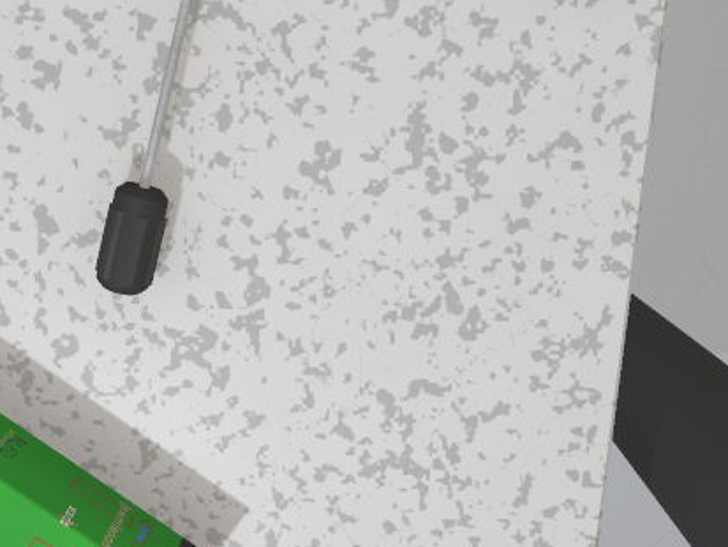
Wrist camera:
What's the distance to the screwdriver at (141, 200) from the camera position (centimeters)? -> Maybe 35.1 cm.
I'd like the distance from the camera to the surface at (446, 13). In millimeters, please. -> Estimated at 361 mm.
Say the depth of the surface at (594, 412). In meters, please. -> 0.397 m, roughly.
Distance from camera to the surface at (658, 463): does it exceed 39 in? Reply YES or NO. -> NO.
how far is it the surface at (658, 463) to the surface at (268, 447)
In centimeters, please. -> Somewhere around 25.0 cm.
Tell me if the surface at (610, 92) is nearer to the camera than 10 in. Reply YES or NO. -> NO.
